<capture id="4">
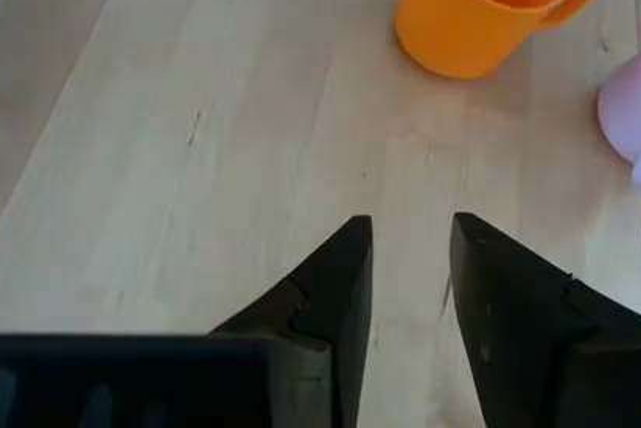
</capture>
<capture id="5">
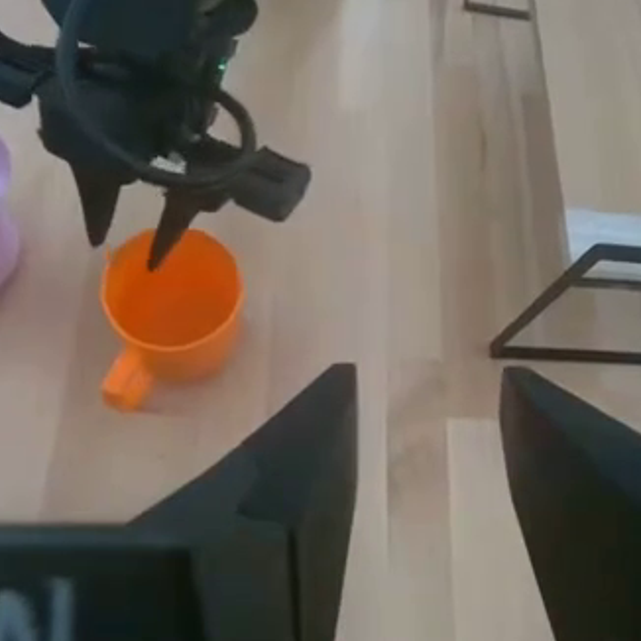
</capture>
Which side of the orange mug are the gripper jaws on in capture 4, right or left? left
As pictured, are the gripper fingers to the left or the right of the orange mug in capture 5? right
